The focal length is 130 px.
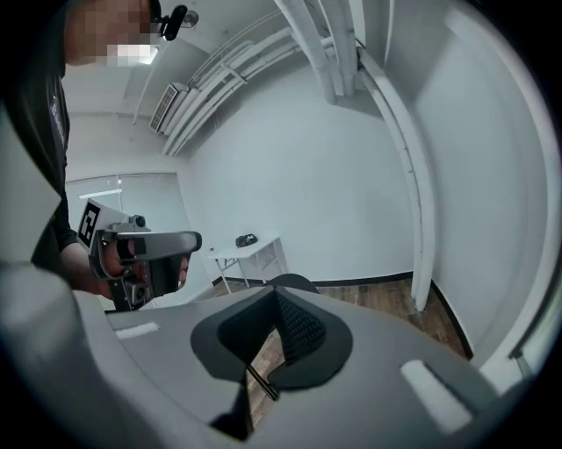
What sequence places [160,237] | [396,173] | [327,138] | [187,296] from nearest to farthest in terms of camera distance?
[160,237] < [396,173] < [327,138] < [187,296]

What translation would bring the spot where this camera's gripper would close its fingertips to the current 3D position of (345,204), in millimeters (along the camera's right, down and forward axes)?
(674, -230, 1150)

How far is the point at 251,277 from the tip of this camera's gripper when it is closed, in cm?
225.4

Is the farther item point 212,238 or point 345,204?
point 212,238

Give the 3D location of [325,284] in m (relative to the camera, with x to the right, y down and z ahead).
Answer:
(0.579, 0.786, 1.539)

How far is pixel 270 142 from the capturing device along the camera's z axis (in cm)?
147.3

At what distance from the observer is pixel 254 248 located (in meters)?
1.448

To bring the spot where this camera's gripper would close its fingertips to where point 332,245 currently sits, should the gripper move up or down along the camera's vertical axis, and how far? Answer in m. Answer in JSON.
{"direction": "down", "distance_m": 0.212}

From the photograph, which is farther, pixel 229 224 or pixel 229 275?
pixel 229 275

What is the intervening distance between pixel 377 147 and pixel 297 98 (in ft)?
3.392

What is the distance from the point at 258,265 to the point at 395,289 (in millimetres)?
1465

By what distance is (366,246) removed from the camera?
1237mm

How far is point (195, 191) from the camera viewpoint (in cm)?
239.4

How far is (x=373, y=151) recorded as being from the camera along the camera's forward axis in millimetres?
1014

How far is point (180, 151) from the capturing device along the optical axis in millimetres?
2210

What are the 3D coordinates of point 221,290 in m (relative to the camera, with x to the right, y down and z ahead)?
(-1.065, 1.268, 2.193)

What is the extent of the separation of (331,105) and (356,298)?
6.654ft

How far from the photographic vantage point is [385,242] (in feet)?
3.713

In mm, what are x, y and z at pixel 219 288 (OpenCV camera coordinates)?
(-1158, 1284, 2277)

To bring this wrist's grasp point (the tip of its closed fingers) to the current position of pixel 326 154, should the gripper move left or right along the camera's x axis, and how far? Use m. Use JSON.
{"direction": "right", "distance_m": 0.483}

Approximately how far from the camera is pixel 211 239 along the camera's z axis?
242.0cm

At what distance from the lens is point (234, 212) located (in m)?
1.982

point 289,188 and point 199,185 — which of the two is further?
point 199,185

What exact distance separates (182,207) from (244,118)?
1.943 m

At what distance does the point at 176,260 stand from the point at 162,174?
113.16 inches

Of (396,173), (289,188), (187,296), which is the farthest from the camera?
(187,296)

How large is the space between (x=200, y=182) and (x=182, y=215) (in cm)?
72.1
